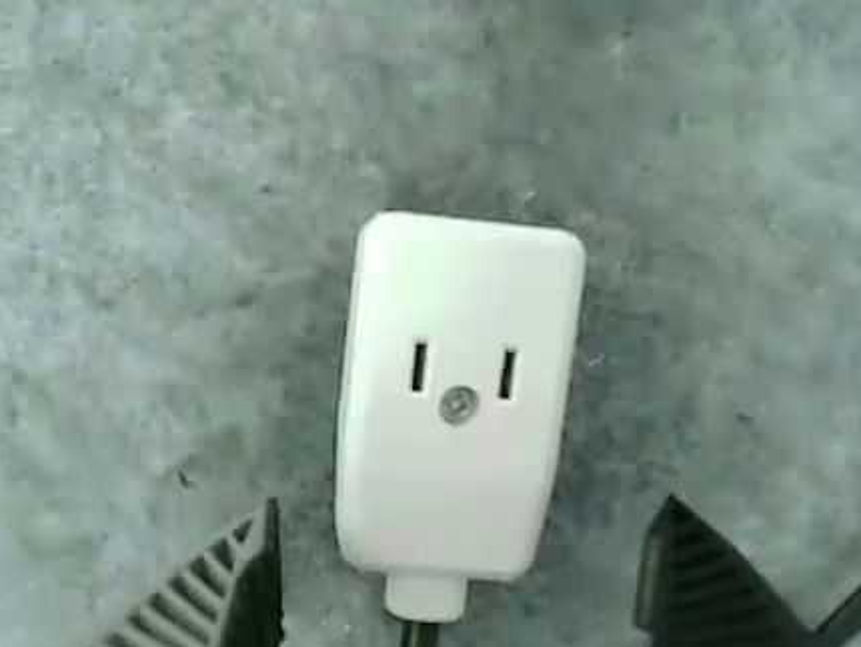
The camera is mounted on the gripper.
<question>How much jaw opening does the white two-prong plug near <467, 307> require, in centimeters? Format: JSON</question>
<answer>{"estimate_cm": 3.1}</answer>
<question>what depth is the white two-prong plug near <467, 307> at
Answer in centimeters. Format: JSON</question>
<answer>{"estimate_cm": 12.4}</answer>
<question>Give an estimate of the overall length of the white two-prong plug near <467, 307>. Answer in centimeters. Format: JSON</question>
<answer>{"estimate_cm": 5.7}</answer>
